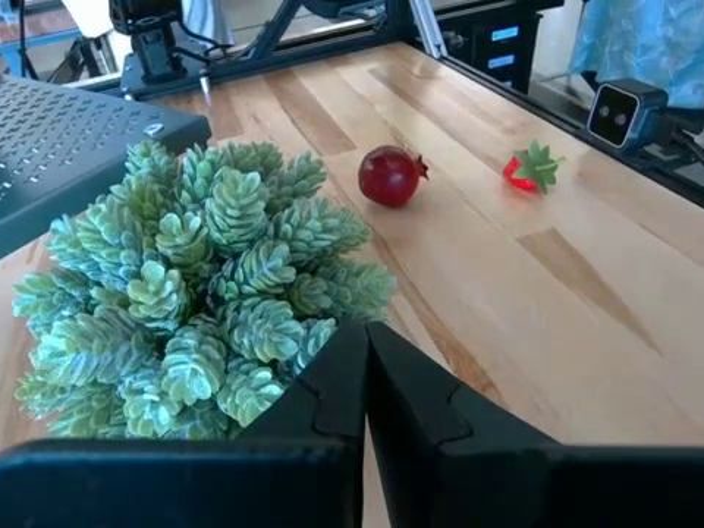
How far does the small potted plant located at (200, 294) sit from the spot at (474, 333) (m)? About 0.187 metres.
Give the 3D distance separating the spot at (547, 220) and the spot at (563, 326). I need it in m. About 0.112 metres.
Judge whether the small potted plant located at (200, 294) lies more than 0.07 metres away from the camera. (Y/N) Y.
delta depth the spot at (547, 220) vs the spot at (474, 333) (m)? About 0.082 metres.
Depth estimate for the spot at (148, 72), please. I need it in m. About 0.682 metres.
distance from camera to the spot at (563, 326) (m)? About 0.296 metres.
